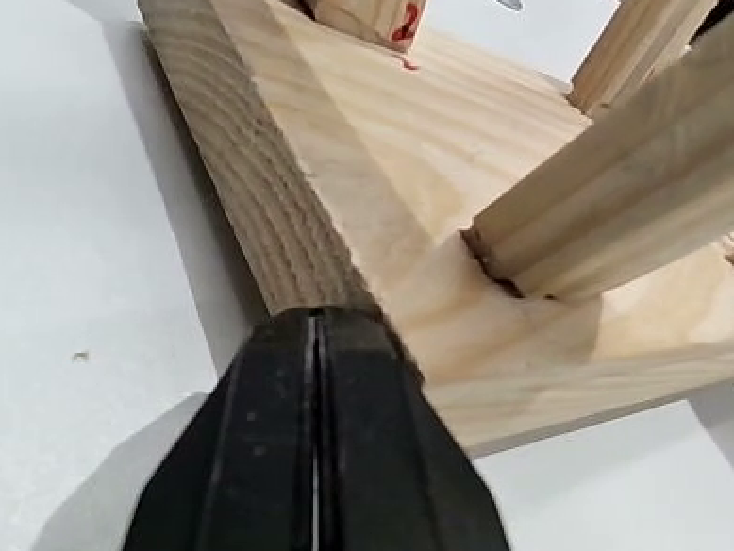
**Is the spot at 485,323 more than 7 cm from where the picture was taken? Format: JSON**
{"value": true}

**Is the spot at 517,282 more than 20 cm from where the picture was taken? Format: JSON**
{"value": false}

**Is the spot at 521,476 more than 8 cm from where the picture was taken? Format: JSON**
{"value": true}

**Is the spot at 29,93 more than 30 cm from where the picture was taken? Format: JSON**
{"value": false}

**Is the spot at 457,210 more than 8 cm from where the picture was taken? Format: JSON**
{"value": true}

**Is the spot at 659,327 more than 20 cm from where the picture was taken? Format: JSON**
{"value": false}

